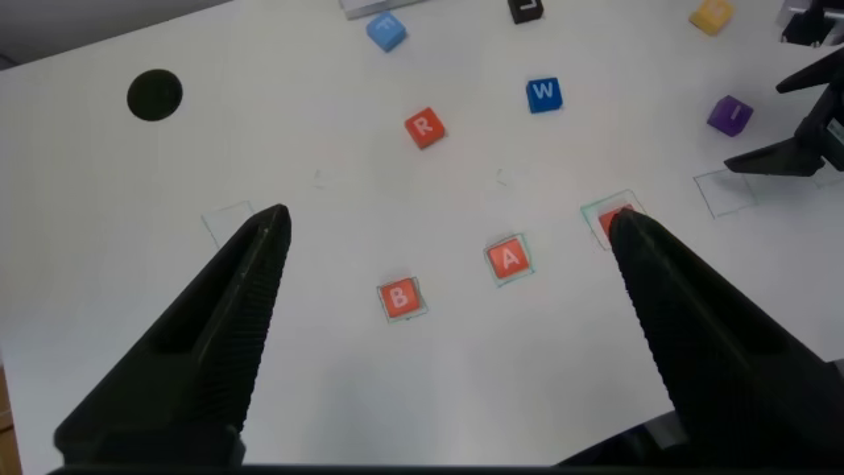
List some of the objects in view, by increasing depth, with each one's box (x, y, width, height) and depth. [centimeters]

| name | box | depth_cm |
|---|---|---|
| red letter cube | [378, 278, 43, 41] | 40.1 |
| red letter cube | [485, 235, 48, 50] | 40.4 |
| red letter cube | [405, 108, 41, 41] | 42.4 |
| purple cube | [707, 95, 46, 42] | 42.7 |
| light blue letter cube | [526, 78, 37, 35] | 43.0 |
| light blue letter cube | [367, 12, 39, 39] | 44.1 |

